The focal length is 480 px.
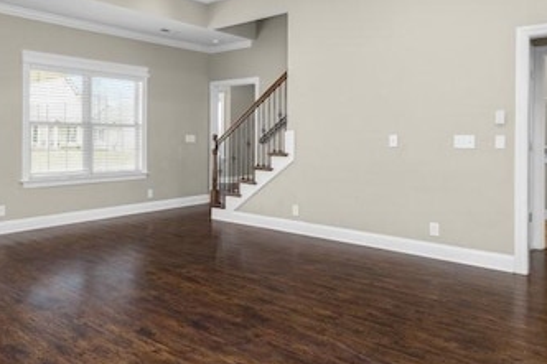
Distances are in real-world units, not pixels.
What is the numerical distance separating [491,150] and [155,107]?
4929 millimetres

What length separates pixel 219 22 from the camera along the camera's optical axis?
22.4 feet

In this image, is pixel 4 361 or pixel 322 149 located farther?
pixel 322 149

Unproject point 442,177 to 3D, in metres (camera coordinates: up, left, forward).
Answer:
(0.08, -1.71, 5.29)

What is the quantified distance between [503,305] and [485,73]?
7.28 ft

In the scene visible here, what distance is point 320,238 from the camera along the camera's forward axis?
613 centimetres

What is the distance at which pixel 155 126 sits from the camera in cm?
773

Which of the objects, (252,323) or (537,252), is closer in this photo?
(252,323)

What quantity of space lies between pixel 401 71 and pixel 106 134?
4.26m

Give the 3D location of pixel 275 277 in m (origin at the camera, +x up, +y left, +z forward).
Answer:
(-0.85, 0.00, 4.50)

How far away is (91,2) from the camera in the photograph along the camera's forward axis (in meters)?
5.38

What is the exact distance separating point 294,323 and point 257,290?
0.70m

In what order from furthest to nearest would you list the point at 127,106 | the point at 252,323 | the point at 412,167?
1. the point at 127,106
2. the point at 412,167
3. the point at 252,323

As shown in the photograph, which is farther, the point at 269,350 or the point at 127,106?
the point at 127,106

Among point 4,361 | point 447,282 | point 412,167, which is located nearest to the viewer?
point 4,361

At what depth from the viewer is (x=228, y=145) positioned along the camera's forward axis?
8.74 meters

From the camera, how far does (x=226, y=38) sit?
7.73 m

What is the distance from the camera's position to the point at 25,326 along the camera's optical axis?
314 centimetres

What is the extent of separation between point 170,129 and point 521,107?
5137mm

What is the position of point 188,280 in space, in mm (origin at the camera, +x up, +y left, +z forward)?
(-857, 762, 4267)

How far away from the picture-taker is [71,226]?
20.7ft

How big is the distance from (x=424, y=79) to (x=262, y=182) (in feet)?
8.05

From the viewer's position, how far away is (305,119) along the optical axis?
6202mm
